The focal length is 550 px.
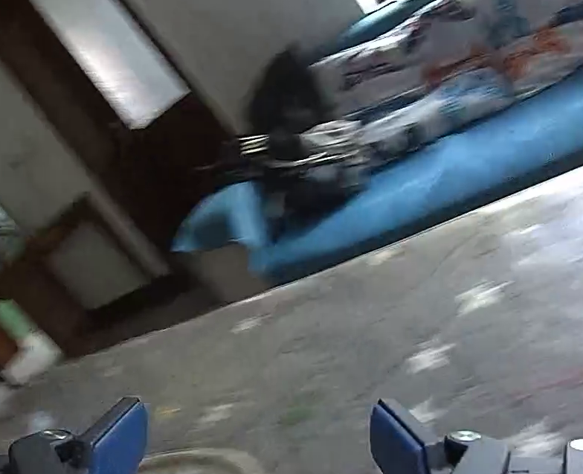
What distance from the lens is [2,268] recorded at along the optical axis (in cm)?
311.5

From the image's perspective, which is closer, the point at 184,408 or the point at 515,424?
the point at 515,424

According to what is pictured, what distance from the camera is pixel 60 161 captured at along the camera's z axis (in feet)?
8.907

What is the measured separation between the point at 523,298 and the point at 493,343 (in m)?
0.032

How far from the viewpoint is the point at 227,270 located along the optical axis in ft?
5.081

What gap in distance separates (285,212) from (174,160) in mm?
1287

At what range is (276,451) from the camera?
0.289m

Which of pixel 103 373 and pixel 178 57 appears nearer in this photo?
pixel 103 373

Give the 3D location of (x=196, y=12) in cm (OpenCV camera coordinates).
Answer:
(-36.6, -90.3, 206.0)

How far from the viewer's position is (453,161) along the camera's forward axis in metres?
1.327

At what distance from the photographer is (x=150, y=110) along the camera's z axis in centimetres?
273.0

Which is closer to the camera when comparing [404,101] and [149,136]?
[404,101]

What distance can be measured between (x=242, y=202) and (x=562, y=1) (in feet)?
3.665

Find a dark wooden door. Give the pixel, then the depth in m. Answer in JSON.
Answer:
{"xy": [110, 59], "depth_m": 2.632}

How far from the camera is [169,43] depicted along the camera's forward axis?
2.171 m

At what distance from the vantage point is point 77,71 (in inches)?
106.67

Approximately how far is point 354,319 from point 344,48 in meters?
1.655

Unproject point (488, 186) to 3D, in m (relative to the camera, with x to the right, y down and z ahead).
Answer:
(0.440, -0.117, 1.180)
